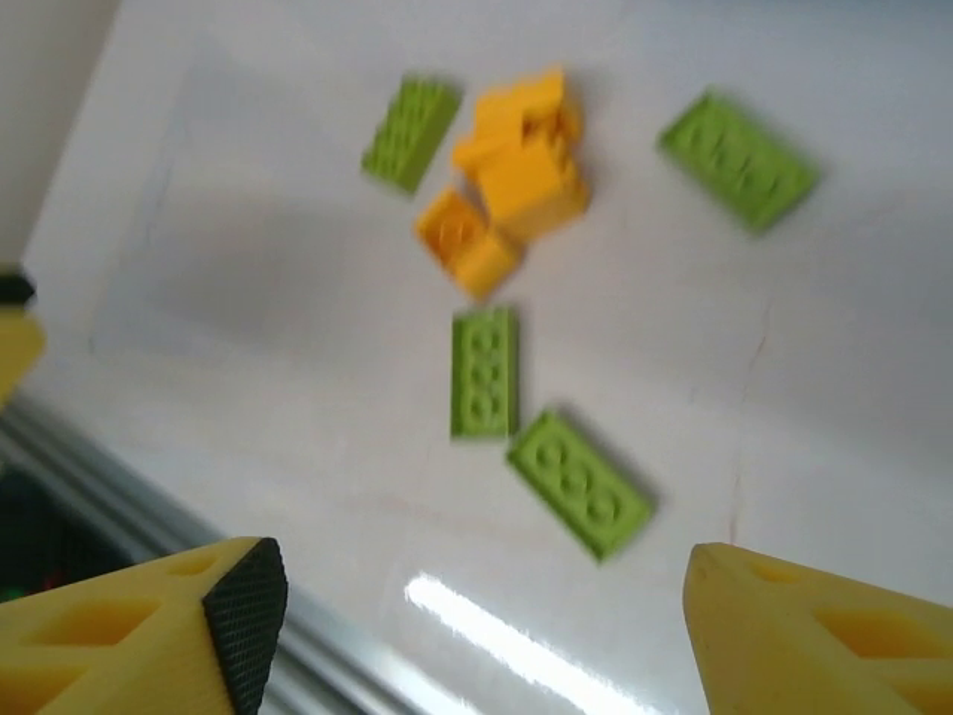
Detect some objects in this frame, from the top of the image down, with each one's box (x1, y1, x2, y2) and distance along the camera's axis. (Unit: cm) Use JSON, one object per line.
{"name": "orange toy brick", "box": [474, 69, 584, 144], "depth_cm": 27.5}
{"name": "green toy brick", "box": [362, 76, 462, 194], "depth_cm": 32.8}
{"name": "green toy brick", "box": [658, 94, 819, 232], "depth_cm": 24.2}
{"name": "orange toy brick", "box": [478, 136, 590, 243], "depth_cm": 26.8}
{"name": "orange toy brick", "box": [415, 189, 487, 276], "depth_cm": 29.9}
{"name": "orange toy brick", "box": [454, 229, 523, 301], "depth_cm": 28.8}
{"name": "green toy brick", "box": [451, 307, 518, 438], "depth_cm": 28.7}
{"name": "green toy brick", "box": [508, 411, 652, 562], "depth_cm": 24.9}

